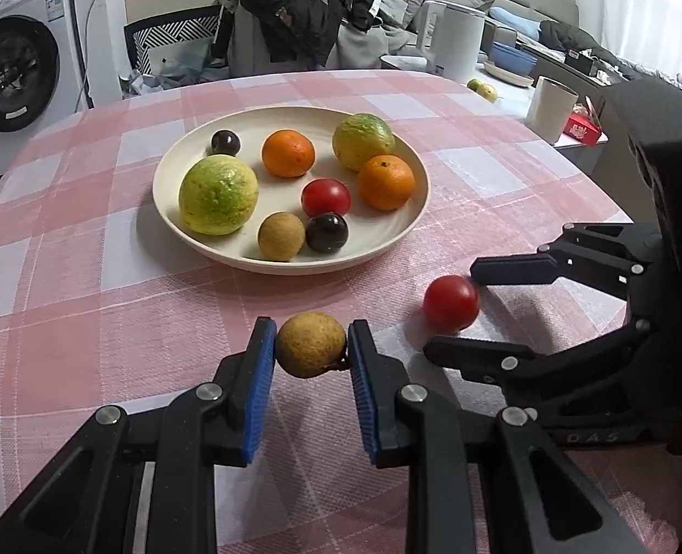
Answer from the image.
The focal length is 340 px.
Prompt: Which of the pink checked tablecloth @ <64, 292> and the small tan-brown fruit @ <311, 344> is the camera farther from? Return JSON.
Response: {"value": "pink checked tablecloth"}

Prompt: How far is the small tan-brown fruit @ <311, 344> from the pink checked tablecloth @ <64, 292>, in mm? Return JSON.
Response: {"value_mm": 169}

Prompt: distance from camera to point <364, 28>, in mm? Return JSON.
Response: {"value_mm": 980}

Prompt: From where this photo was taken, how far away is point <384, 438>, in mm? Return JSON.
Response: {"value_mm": 73}

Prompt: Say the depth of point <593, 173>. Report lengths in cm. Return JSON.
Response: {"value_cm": 83.7}

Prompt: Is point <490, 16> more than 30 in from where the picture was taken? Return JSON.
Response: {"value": true}

